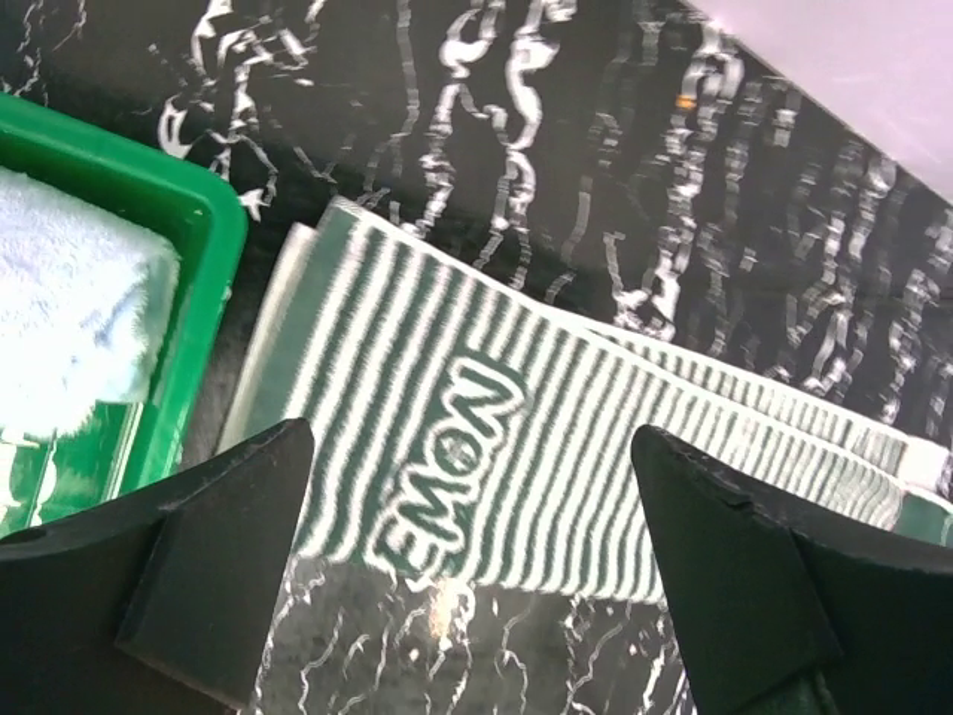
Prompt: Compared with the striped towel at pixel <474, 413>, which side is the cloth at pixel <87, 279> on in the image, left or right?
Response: Left

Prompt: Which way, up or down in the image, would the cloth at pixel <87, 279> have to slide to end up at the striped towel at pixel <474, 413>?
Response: Down

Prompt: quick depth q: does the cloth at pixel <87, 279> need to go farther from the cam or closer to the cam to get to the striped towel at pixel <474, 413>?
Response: Farther

